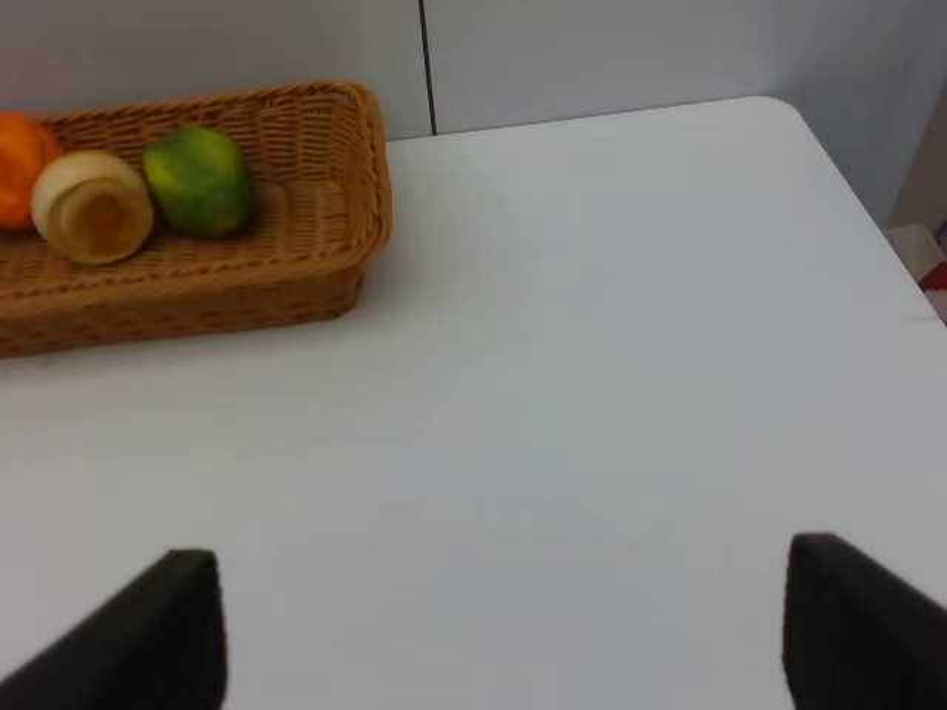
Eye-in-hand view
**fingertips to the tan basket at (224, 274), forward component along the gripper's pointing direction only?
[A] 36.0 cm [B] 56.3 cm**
A

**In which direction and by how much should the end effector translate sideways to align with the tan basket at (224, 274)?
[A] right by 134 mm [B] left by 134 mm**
B

